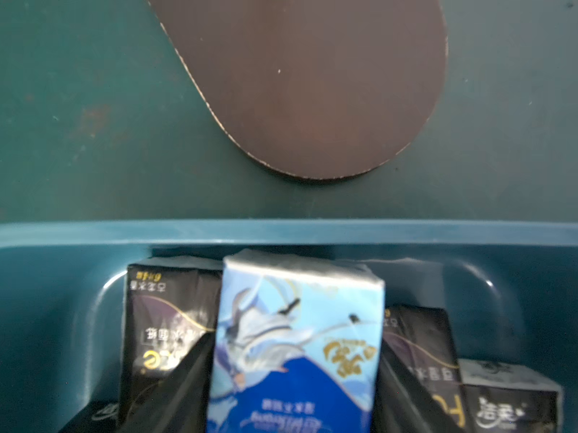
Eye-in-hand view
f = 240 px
Is it pixel (431, 128) or pixel (467, 375) that's closer to the camera?
Pixel (467, 375)
Pixel (79, 403) and pixel (215, 374): which of them is farther from the lens?
Pixel (79, 403)
If I'm looking through this camera, how far away is pixel (559, 73) (inches)?
5.8 inches
distance from camera to pixel (459, 355) (inches)?
5.1 inches
Where along the depth axis is pixel (199, 196), counting from the camera (inches)?
5.1 inches
Kindly provide the distance between pixel (199, 196) and pixel (79, 403). (Unit: inches)
4.3 inches
